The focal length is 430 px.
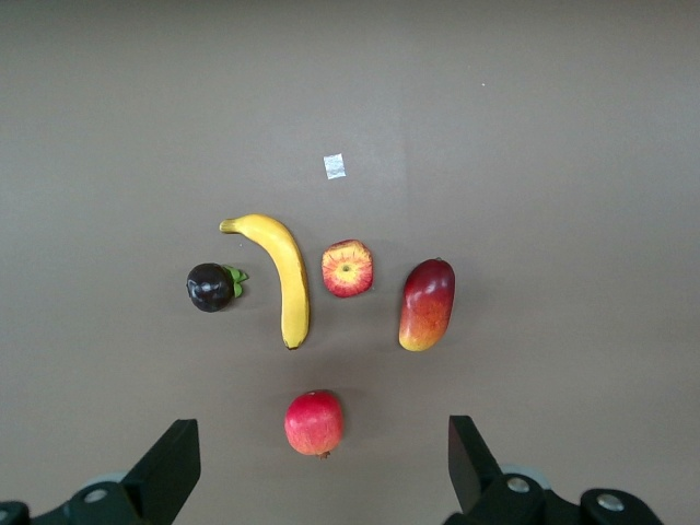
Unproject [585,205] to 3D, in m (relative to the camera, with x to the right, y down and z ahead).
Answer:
(0.305, -0.082, 0.554)

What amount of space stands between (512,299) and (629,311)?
0.526 feet

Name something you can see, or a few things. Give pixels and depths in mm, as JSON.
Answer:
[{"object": "dark purple fruit", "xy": [210, 287], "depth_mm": 520}, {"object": "dark-red mango-like fruit", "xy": [429, 303], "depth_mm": 516}, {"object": "long yellow banana", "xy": [288, 273], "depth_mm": 532}, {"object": "apple", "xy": [347, 269], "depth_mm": 506}, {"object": "red pomegranate", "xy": [315, 423], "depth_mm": 530}]

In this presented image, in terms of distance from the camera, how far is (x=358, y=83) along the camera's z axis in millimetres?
539

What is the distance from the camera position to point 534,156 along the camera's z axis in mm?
548

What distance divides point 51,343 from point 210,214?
0.291 metres

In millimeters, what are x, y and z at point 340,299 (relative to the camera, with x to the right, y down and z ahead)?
(-17, 43, 573)

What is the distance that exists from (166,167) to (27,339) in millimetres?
312

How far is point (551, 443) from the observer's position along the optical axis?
0.591 metres

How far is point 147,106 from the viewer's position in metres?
0.544

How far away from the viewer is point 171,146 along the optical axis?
55.0 centimetres

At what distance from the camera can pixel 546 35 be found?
1.735 ft

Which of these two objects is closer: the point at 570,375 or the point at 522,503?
the point at 522,503

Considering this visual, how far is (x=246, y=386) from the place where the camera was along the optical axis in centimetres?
58.9

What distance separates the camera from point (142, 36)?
534mm

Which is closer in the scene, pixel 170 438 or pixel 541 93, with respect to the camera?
pixel 170 438

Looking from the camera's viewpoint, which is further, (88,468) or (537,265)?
(88,468)

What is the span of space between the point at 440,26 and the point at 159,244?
46.0cm
